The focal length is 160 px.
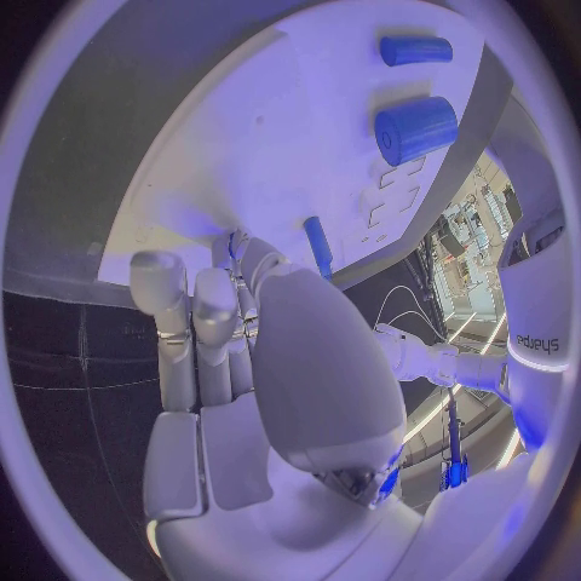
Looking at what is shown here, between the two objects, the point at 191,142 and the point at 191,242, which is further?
the point at 191,242

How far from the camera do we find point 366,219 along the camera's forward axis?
0.180 metres

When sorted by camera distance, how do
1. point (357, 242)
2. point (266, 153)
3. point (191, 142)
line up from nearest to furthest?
point (191, 142) → point (266, 153) → point (357, 242)

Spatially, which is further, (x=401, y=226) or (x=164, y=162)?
(x=401, y=226)

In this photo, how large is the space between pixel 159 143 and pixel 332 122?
0.340 feet

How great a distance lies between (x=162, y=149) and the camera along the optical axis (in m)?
0.062

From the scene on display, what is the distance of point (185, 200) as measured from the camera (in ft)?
0.320

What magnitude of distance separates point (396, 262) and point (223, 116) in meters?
0.805

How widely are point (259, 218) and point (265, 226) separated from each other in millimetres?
14

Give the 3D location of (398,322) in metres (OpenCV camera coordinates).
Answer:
(0.567, 0.131, 0.686)

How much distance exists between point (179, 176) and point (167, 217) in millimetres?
36

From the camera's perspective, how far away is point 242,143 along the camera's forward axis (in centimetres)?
8.0

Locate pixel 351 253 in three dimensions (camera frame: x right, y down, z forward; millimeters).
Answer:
(133, -57, 304)

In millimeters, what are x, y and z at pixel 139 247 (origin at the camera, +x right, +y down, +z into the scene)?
(-135, -32, 115)

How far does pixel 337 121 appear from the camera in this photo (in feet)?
0.268

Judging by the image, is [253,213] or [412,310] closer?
[253,213]

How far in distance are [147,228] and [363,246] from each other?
0.331 metres

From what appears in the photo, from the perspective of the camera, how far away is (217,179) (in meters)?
0.095

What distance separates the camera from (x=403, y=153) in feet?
0.248

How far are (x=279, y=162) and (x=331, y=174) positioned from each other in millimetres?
49

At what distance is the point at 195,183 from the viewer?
0.090 m

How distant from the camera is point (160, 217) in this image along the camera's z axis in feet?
0.327

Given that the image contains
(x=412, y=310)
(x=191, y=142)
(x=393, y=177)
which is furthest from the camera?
(x=412, y=310)
